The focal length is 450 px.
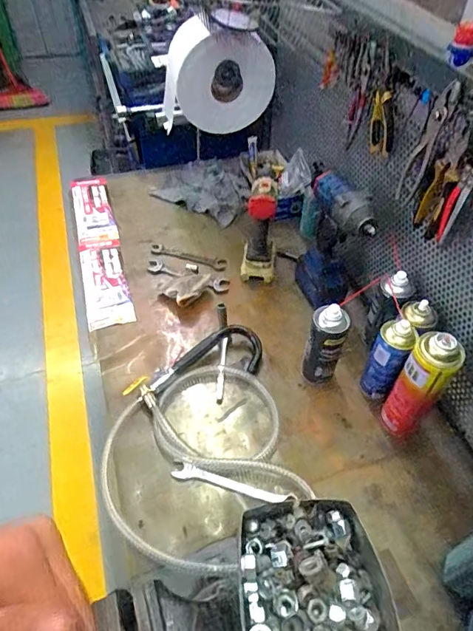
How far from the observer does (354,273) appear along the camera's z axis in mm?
925

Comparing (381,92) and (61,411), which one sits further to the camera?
(61,411)

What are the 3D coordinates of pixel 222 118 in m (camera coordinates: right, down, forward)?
(-0.042, -0.572, 1.297)

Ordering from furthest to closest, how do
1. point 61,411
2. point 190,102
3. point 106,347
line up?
point 61,411 → point 190,102 → point 106,347

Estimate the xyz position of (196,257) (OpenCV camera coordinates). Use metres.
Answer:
(-0.098, -0.144, 1.107)

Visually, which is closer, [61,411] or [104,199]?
[104,199]

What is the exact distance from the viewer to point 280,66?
1169 mm

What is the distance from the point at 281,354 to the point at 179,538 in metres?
0.391

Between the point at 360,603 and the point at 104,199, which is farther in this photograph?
the point at 104,199

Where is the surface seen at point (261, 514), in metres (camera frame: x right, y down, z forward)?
(0.026, 0.207, 0.463)

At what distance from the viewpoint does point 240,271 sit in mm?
1055

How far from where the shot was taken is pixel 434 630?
60.4 centimetres

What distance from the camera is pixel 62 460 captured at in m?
1.653

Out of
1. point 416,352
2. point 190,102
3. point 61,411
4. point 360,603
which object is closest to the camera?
point 360,603

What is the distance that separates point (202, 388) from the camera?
0.859m

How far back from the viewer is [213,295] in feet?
3.405

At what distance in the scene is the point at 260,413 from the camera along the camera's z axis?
82.3 cm

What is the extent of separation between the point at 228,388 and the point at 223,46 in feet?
2.662

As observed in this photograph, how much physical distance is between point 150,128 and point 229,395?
1.000 metres

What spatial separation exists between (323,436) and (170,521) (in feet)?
0.980

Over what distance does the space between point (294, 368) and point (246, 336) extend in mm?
117

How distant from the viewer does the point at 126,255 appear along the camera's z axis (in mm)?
1108

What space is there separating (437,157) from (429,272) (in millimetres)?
193
